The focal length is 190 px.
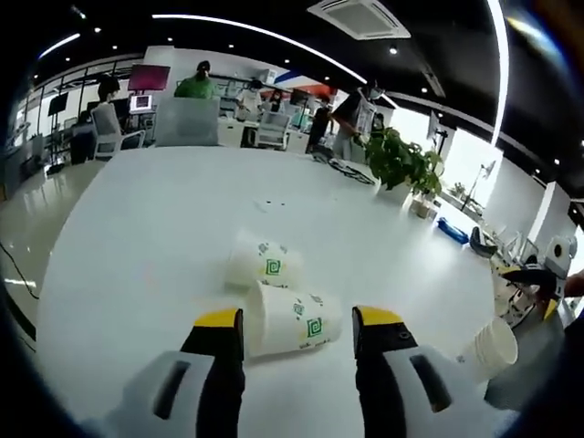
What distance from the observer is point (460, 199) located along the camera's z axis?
2823 mm

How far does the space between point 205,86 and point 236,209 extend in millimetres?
2069

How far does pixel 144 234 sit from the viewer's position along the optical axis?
0.787 feet

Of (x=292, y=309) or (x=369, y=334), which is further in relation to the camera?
(x=292, y=309)

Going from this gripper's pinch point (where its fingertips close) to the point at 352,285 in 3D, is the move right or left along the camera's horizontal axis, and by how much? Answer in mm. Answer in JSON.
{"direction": "right", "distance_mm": 88}

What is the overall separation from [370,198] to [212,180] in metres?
0.556

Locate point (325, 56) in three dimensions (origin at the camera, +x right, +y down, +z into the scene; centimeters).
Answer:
(60.7, -345.6, 299.0)

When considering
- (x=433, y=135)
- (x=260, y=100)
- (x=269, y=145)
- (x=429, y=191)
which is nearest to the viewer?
(x=429, y=191)

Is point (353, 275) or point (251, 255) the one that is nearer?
point (251, 255)

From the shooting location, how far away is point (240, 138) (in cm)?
251.4

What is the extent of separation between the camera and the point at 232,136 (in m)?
2.420

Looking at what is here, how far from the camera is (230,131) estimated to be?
236.8 cm

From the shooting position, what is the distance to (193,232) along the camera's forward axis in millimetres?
284

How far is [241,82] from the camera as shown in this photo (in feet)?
13.156

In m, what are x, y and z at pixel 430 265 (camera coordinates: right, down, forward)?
(0.326, 0.114, 0.379)

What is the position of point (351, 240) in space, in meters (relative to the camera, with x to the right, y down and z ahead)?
(0.115, 0.046, 0.391)

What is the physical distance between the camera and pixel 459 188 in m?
2.993

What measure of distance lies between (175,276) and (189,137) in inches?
47.28

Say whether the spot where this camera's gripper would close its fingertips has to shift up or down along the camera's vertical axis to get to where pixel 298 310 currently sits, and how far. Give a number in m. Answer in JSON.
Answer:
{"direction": "down", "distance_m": 0.025}

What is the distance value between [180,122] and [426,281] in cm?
145.9

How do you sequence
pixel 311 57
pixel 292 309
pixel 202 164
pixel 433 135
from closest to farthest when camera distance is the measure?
pixel 292 309 → pixel 202 164 → pixel 433 135 → pixel 311 57

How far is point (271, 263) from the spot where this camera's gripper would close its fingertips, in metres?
0.077

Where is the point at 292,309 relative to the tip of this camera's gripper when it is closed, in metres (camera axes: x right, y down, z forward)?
(-0.001, 0.023, 0.020)

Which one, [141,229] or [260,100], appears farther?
[260,100]

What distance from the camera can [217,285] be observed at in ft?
0.703

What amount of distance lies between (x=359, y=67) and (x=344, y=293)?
5.455 metres

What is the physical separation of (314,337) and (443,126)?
257.11 inches
